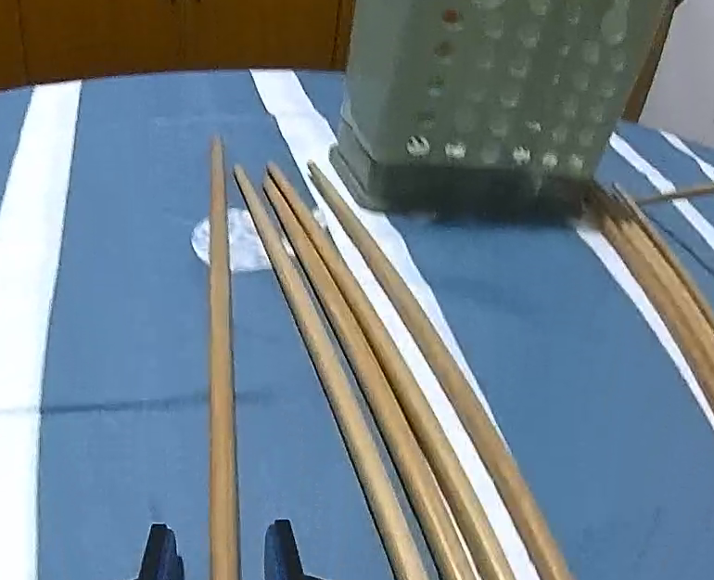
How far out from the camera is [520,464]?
0.159 metres

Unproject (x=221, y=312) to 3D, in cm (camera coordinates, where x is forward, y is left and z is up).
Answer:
(17.8, 4.3, -0.7)

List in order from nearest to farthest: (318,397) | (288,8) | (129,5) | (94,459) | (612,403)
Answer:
(94,459) < (318,397) < (612,403) < (129,5) < (288,8)

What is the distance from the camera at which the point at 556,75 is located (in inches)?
8.88

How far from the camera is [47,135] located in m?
0.253

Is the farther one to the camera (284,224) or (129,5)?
(129,5)

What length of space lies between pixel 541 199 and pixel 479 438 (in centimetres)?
15.2

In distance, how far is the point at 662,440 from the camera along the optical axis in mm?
181

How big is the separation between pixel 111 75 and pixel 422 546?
1.384 metres

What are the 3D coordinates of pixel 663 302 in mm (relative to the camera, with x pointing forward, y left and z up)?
(242, -146, 1)

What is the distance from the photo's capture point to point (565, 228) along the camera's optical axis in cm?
27.4

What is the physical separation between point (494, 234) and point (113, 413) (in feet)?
0.587

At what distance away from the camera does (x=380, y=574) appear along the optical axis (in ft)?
0.410

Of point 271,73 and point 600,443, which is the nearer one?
point 600,443

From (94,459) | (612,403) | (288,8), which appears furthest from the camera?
(288,8)

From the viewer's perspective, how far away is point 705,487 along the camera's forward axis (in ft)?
0.557

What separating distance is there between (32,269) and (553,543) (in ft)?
0.620

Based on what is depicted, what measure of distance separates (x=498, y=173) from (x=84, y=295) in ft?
0.597

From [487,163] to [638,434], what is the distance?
129 millimetres

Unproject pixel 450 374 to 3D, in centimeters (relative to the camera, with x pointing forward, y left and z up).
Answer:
(17.6, -2.9, -2.5)

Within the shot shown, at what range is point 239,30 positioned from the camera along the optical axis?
1.287 metres

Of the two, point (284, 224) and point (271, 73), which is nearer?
point (284, 224)

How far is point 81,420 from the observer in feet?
0.453
